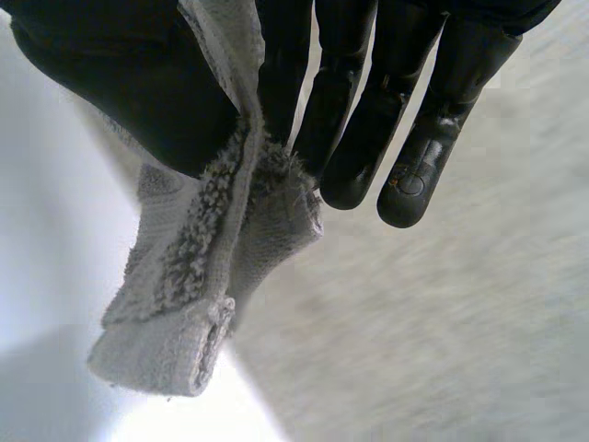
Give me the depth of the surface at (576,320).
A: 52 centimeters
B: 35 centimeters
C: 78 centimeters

A

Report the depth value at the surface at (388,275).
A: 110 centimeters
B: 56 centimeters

B

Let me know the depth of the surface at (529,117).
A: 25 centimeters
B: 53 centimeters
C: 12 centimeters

B

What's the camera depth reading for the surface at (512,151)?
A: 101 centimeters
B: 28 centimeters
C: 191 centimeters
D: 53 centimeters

D

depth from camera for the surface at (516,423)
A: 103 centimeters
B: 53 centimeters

B

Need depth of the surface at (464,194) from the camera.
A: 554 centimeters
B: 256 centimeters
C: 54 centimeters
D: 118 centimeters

C

